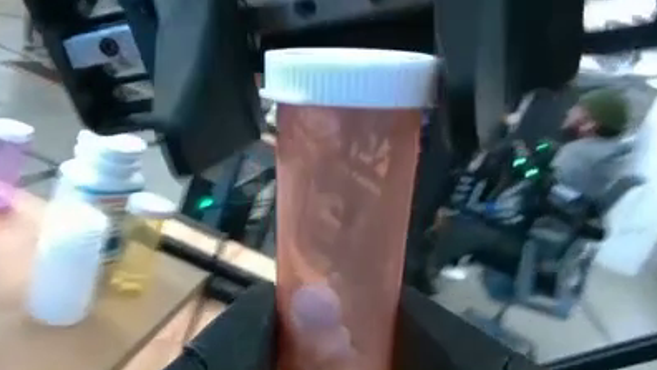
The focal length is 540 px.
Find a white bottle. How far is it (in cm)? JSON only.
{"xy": [100, 176], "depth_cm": 33.2}
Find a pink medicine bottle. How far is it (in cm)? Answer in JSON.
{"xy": [350, 95], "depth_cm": 7.8}
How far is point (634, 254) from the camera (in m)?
4.33
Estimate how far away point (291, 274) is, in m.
0.09
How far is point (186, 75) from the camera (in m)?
0.12
